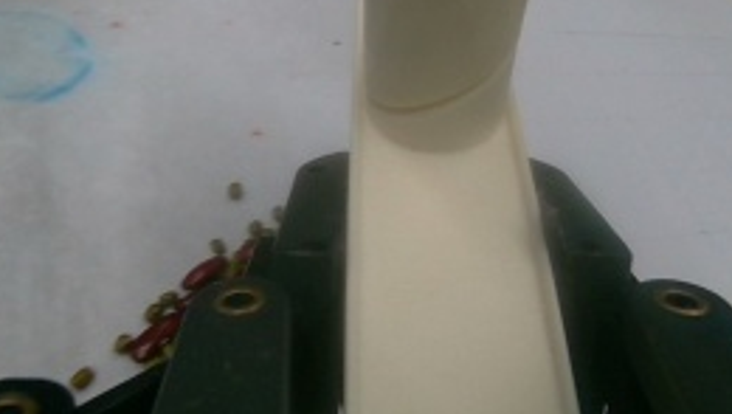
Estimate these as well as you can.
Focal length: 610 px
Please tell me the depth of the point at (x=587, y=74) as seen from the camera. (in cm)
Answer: 27.6
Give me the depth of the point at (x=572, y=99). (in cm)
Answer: 26.1
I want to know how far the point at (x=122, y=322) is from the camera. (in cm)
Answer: 15.9
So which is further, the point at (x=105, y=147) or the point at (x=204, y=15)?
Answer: point at (x=204, y=15)
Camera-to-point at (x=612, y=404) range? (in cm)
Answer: 7.5
